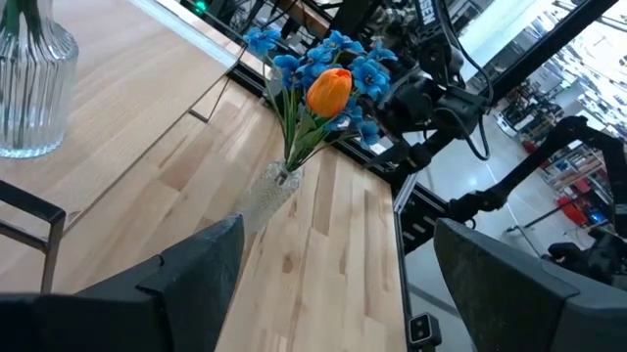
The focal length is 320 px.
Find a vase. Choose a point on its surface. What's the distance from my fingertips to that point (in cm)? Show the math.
Where the fingertips would meet: at (344, 233), depth ≈ 11.0 cm
Vase: at (275, 186), depth ≈ 44.6 cm
Forward = object depth − fingertip depth = 44.6 − 11.0 = 33.6 cm
Right of the fingertips ≈ -6.6 cm
Down from the fingertips ≈ -0.8 cm
Straight-line distance = √(forward² + right² + down²) = √(33.6² + (-6.6)² + (-0.8)²) = 34.3 cm
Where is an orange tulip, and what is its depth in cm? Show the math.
Position in the image: (329, 89)
Edges: (318, 115), (341, 68)
Span in the image = √((341 − 318)² + (115 − 68)²) = 52 px
Real span ≈ 4.4 cm
Distance = focal length × real span / span in the image = 320 × 4.4 / 52 = 27.1 cm
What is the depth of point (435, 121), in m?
0.527
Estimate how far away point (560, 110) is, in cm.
441.7
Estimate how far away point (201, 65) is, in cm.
45.2
